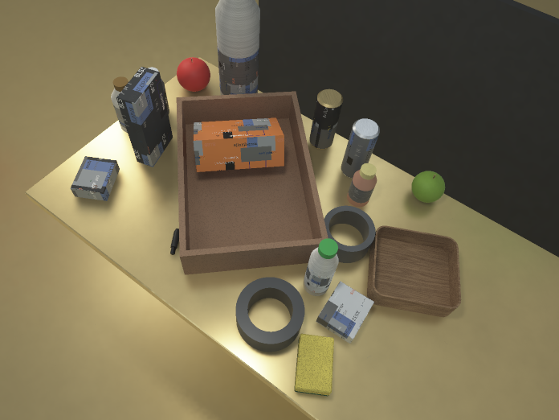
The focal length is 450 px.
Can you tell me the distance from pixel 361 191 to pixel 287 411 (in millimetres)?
784

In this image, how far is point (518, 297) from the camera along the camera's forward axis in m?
0.84

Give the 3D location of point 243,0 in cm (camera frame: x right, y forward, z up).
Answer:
(-6.7, 82.7, 38.9)

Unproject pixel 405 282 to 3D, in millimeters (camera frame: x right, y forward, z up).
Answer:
(234, 833, -135)

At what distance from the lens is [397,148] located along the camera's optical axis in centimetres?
131.6

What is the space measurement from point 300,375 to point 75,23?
2.18 m

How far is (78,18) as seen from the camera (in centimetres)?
222.5

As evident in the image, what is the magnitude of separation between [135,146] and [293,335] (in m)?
0.49

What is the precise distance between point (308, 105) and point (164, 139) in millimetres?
607

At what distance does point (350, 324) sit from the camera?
757 mm

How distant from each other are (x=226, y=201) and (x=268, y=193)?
0.288ft

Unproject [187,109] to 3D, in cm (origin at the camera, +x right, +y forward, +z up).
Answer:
(-20.1, 96.9, 22.0)

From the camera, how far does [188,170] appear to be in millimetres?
939

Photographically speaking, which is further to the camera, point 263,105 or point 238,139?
point 263,105

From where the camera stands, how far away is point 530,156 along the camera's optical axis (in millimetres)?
1077

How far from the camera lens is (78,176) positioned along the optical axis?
0.88 m

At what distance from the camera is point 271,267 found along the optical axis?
2.740ft

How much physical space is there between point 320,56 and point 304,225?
23.28 inches

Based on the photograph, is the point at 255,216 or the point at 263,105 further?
the point at 263,105

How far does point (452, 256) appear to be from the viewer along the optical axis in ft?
2.77
